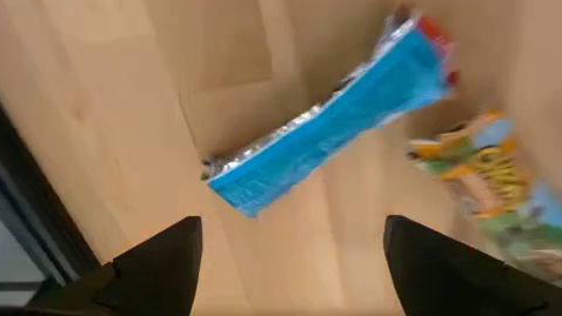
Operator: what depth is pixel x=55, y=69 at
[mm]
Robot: ~178 mm
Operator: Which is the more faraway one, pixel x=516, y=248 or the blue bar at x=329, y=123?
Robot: Pixel x=516, y=248
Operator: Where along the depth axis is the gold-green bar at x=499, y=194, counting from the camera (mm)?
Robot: ~169 mm
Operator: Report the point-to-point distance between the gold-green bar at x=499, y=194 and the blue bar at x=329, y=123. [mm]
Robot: ~84 mm
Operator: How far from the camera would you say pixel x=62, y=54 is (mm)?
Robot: ~173 mm
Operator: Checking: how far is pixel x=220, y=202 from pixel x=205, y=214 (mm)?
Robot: ~14 mm
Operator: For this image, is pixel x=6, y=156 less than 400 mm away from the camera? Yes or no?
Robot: Yes
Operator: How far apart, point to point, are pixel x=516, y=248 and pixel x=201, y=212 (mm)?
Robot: ~158 mm
